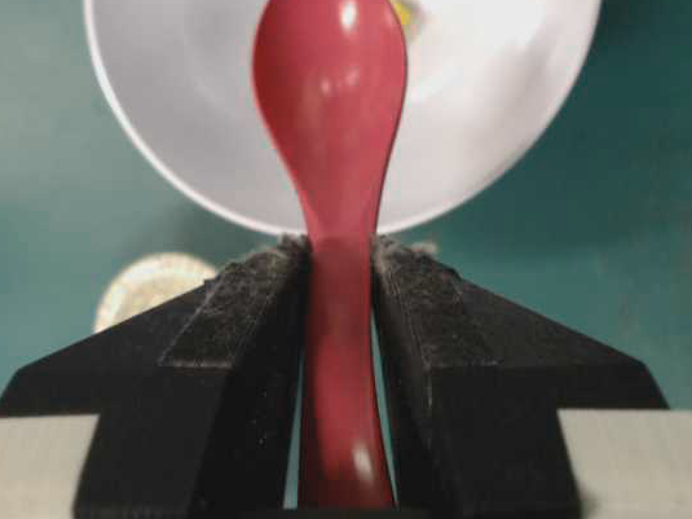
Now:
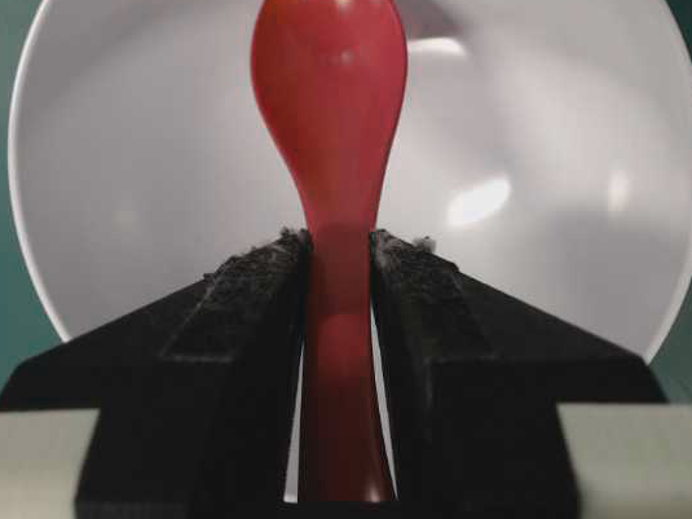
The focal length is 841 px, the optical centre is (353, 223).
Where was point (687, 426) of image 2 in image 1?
on the gripper
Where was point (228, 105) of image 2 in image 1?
out of view
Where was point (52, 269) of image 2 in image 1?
[104, 25]
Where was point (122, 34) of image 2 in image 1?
out of view
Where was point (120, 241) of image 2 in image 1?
[160, 23]
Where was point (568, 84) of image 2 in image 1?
out of view
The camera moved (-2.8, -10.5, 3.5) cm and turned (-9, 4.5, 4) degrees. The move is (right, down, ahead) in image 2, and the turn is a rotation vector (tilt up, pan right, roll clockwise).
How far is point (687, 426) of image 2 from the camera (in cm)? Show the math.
Same point in image 1: it moves with the camera, so can't triangulate
Depth ≈ 7.7 cm
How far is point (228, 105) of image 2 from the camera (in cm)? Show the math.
Same point in image 1: out of view, so can't triangulate
Depth ≈ 23.2 cm
